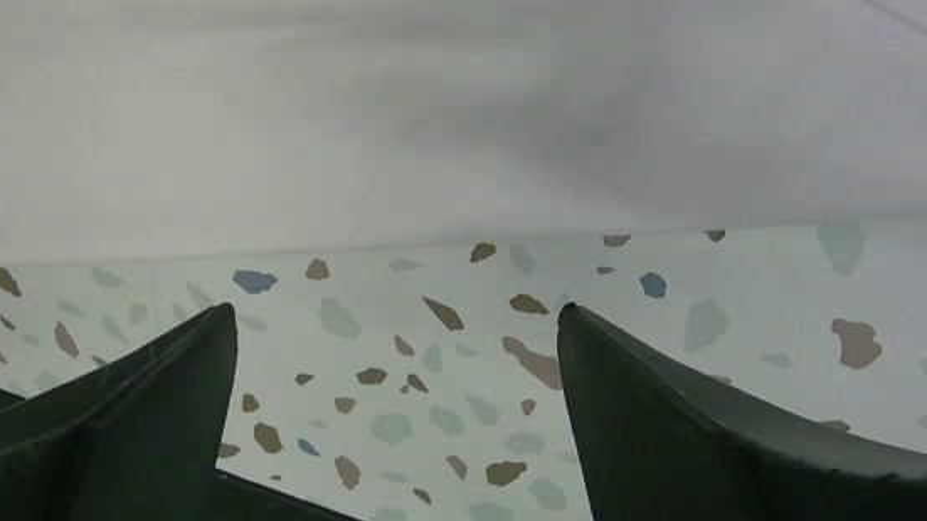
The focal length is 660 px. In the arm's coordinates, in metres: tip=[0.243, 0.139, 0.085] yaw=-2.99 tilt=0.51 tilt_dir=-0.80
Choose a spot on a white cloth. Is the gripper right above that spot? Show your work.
White cloth: pixel (140, 41)
Spot straight below the gripper: (471, 189)
Offset right in the image ≈ -0.117 m
Offset up in the image ≈ 0.041 m
Image right, in the arm's axes = (cos(yaw), sin(yaw)) = (cos(-2.99), sin(-2.99)) = (-0.989, -0.151)
Image up, in the arm's axes = (-sin(yaw), cos(yaw)) = (0.151, -0.989)
Move = offset right * image right + offset up * image up = -0.117 * (-0.989, -0.151) + 0.041 * (0.151, -0.989) = (0.122, -0.023) m
New position = tip + move = (0.243, 0.139) + (0.122, -0.023) = (0.365, 0.116) m
Distance to move = sqrt(0.122^2 + (-0.023)^2) = 0.124 m
Lined up (within 0.02 m)? 0.124 >= 0.02, so no
